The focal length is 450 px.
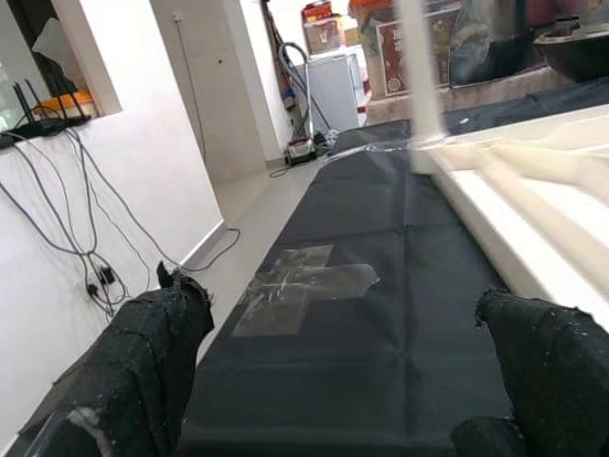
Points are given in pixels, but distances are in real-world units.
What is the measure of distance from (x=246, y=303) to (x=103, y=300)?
137.3 cm

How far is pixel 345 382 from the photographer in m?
0.25

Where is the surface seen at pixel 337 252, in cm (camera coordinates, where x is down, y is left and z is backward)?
(2.3, -3.1, -41.4)

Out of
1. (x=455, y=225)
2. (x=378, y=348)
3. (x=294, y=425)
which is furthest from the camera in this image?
(x=455, y=225)

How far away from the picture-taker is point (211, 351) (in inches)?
12.27

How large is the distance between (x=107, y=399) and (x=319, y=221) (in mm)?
439

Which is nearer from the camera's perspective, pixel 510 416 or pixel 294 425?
pixel 510 416

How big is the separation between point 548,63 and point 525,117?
318 mm

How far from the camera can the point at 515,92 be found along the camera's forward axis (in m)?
1.12

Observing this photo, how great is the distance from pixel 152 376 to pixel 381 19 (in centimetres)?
124.8

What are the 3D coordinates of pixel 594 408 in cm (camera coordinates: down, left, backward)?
(2.7, -4.4, -6.5)

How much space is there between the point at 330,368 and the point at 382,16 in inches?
43.59

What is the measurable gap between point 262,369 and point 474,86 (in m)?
1.07

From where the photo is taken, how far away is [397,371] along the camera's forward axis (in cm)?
24.8

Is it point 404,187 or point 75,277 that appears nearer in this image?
point 404,187

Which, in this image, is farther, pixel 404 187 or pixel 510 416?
pixel 404 187

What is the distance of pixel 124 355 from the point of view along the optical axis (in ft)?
0.23

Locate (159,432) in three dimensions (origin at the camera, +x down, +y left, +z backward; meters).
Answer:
(0.033, 0.024, -0.073)

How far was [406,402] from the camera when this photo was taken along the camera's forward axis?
0.740 ft

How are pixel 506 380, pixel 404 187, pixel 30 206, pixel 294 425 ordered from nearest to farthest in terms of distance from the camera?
pixel 506 380, pixel 294 425, pixel 404 187, pixel 30 206

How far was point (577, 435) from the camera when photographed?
0.07m

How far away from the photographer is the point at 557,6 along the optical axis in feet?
3.65

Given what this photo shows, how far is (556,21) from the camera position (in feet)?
3.70
